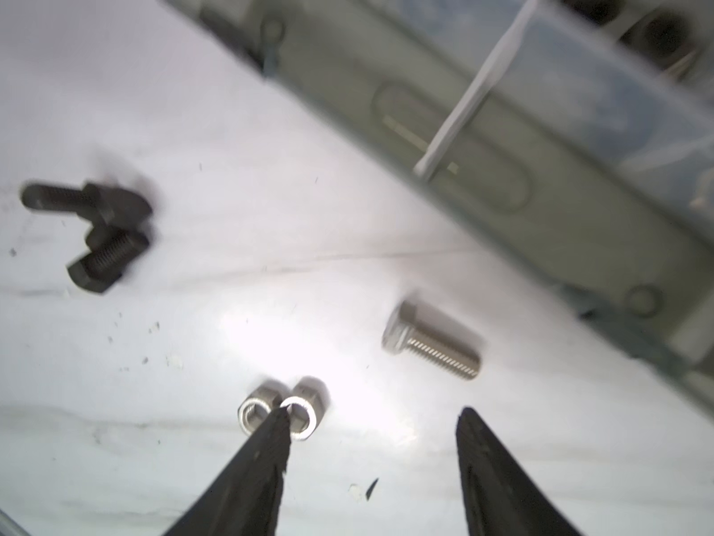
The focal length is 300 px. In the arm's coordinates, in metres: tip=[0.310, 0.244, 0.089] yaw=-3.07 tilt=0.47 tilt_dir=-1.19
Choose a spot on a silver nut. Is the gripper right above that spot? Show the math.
Silver nut: pixel (263, 399)
Where the gripper would land: (396, 352)
Gap right in the picture ≈ -0.080 m
Gap up in the picture ≈ -0.029 m
Picture right, in the arm's axes = (cos(yaw), sin(yaw)) = (cos(-3.07), sin(-3.07)) = (-0.997, -0.072)
Picture up, in the arm's axes = (-sin(yaw), cos(yaw)) = (0.072, -0.997)
Move = gap right · picture right + gap up · picture up = -0.080 · (-0.997, -0.072) + (-0.029) · (0.072, -0.997) = (0.078, 0.035) m
Target = tip + move = (0.310, 0.244) + (0.078, 0.035) = (0.388, 0.279) m
Length of the move = √(0.078² + 0.035²) = 0.085 m
Lined up (within 0.02 m)? 0.085 ≥ 0.02, so no
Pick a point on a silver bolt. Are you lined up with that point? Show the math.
Silver bolt: pixel (406, 336)
Where the gripper would land: (396, 352)
Gap right in the picture ≈ 0.007 m
Gap up in the picture ≈ 0.015 m
Picture right, in the arm's axes = (cos(yaw), sin(yaw)) = (cos(-3.07), sin(-3.07)) = (-0.997, -0.072)
Picture up, in the arm's axes = (-sin(yaw), cos(yaw)) = (0.072, -0.997)
Move = gap right · picture right + gap up · picture up = 0.007 · (-0.997, -0.072) + 0.015 · (0.072, -0.997) = (-0.006, -0.015) m
Target = tip + move = (0.310, 0.244) + (-0.006, -0.015) = (0.304, 0.229) m
Length of the move = √((-0.006)² + (-0.015)²) = 0.016 m
Lined up (within 0.02 m)? 0.016 < 0.02, so yes
